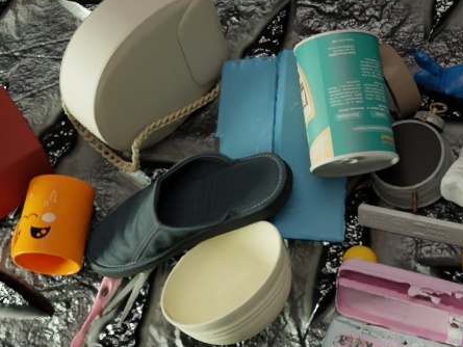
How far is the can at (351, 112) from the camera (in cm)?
107.9
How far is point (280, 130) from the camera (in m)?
1.10
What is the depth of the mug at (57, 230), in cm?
112.9
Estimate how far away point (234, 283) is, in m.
1.01
